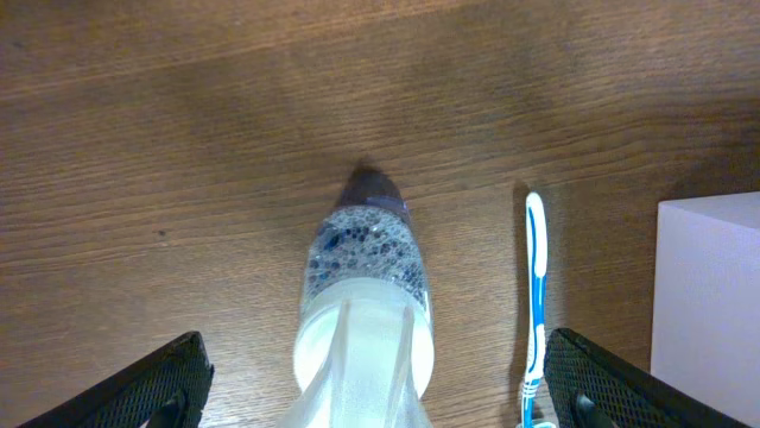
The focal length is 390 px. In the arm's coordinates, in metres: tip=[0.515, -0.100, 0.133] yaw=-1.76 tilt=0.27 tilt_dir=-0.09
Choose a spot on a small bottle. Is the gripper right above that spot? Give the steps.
Small bottle: at (362, 354)
Going straight down, the gripper lands at: (377, 347)
Error right in the image: about -0.004 m
Error up in the image: about -0.002 m
Image right, in the arm's axes = (cos(yaw), sin(yaw)) = (cos(-1.76), sin(-1.76)) = (-0.188, -0.982)
Image up, in the arm's axes = (-sin(yaw), cos(yaw)) = (0.982, -0.188)
Move = error right * image right + error up * image up = -0.004 * (-0.188, -0.982) + (-0.002) * (0.982, -0.188) = (-0.001, 0.004) m
Goal = tip + move = (0.515, -0.100) + (-0.001, 0.004) = (0.514, -0.096) m
Length of the move = sqrt((-0.001)^2 + 0.004^2) = 0.004 m
Lined up (within 0.02 m)? 0.004 < 0.02, so yes
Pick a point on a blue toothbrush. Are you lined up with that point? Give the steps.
Blue toothbrush: at (534, 206)
Going straight down, the gripper lands at: (377, 347)
Error right in the image: about 0.084 m
Error up in the image: about 0.016 m
Image right, in the arm's axes = (cos(yaw), sin(yaw)) = (cos(-1.76), sin(-1.76)) = (-0.188, -0.982)
Image up, in the arm's axes = (-sin(yaw), cos(yaw)) = (0.982, -0.188)
Move = error right * image right + error up * image up = 0.084 * (-0.188, -0.982) + 0.016 * (0.982, -0.188) = (0.000, -0.085) m
Goal = tip + move = (0.515, -0.100) + (0.000, -0.085) = (0.515, -0.185) m
Length of the move = sqrt(0.000^2 + (-0.085)^2) = 0.085 m
Lined up (within 0.02 m)? 0.085 >= 0.02, so no
